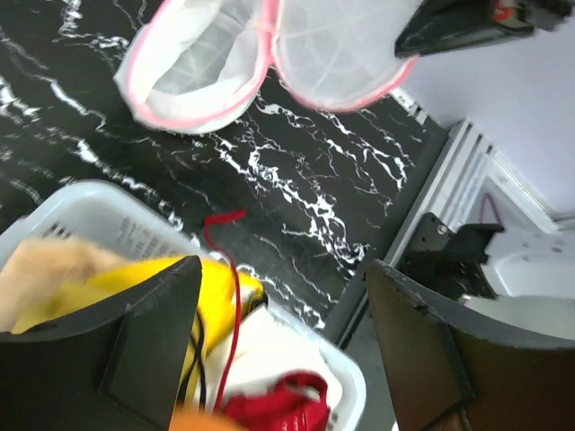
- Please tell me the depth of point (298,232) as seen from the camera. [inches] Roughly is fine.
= 19
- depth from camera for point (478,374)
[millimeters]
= 64
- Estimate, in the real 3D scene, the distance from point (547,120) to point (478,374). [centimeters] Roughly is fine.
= 66
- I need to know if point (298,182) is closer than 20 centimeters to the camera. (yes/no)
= No.
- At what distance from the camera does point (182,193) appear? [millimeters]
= 424
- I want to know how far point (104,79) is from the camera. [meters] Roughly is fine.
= 0.41
